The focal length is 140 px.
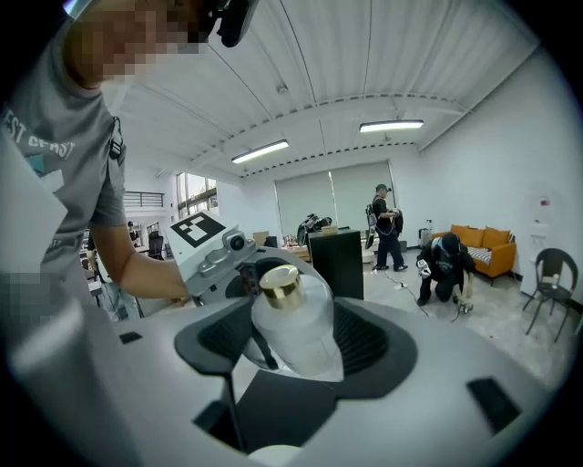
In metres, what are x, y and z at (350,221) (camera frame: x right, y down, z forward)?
(1.643, -0.324, 3.717)

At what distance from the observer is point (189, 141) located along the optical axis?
72.74 inches

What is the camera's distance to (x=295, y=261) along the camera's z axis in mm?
171

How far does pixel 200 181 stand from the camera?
5374mm

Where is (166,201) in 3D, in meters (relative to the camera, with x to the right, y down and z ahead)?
(-7.000, -1.746, 5.923)

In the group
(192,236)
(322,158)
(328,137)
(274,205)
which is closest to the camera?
(192,236)

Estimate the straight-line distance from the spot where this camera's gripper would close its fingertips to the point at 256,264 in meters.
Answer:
0.069

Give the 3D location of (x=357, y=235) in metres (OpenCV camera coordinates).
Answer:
(0.435, 0.021, 0.866)

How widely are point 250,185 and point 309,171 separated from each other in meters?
1.949

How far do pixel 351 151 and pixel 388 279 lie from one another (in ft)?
10.703

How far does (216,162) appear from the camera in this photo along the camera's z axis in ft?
9.492

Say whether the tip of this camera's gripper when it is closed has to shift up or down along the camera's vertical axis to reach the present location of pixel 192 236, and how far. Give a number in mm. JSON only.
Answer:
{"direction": "up", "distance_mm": 48}

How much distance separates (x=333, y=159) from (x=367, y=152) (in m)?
0.950

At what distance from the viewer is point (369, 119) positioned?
191.0 centimetres

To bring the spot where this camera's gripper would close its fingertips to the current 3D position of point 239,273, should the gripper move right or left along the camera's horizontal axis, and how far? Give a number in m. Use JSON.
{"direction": "left", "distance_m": 0.053}

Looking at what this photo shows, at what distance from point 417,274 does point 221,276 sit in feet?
9.610

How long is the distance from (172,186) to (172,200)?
2.467 ft

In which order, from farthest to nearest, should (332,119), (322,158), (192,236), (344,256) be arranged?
1. (322,158)
2. (332,119)
3. (344,256)
4. (192,236)

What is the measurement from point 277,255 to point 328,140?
11.009 ft

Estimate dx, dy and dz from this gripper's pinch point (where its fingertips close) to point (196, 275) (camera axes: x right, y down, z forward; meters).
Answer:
(-0.097, -0.007, 0.021)

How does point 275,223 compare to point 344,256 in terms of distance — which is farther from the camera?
point 275,223

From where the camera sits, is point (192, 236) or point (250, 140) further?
point (250, 140)

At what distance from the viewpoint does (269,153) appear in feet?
9.832

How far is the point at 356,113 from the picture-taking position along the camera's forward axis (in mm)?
1566

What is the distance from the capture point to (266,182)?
4.146 m

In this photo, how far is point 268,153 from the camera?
2990 mm

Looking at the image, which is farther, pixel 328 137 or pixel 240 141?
pixel 328 137
